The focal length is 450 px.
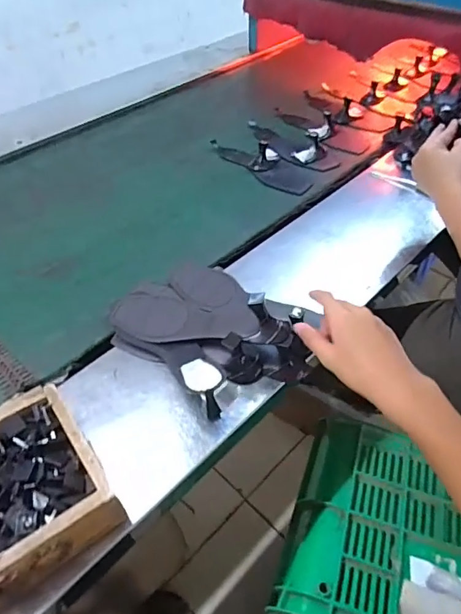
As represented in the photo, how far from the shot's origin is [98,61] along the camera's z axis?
1.958 meters

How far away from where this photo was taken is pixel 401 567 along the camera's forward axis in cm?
61.1

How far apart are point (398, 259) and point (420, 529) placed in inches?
15.80

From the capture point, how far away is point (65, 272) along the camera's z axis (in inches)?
27.87

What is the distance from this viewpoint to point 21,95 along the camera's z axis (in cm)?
181.8

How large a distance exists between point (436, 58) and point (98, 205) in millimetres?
1028

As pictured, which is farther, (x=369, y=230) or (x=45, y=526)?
(x=369, y=230)

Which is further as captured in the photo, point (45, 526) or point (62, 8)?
point (62, 8)

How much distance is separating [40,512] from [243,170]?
0.717 m

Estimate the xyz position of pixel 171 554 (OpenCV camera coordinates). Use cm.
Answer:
(-12.4, 52.7, 96.5)

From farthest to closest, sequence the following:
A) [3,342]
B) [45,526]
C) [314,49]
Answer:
[314,49] → [3,342] → [45,526]

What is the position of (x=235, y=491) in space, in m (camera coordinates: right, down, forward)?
(0.013, 0.505, 1.240)

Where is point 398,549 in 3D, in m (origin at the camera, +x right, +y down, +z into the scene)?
(0.232, 0.334, 0.626)

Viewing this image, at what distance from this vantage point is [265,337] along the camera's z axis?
53.6 cm

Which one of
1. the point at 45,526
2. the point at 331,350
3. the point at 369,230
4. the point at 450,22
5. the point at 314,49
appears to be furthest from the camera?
the point at 314,49

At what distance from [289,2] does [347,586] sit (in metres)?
1.305

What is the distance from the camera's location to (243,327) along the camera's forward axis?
566 millimetres

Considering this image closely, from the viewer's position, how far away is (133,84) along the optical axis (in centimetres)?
119.4

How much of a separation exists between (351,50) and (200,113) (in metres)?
0.428

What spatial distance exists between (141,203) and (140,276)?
211 mm

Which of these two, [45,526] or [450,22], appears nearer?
[45,526]

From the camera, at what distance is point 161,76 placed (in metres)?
1.232

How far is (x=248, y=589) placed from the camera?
1.069 meters
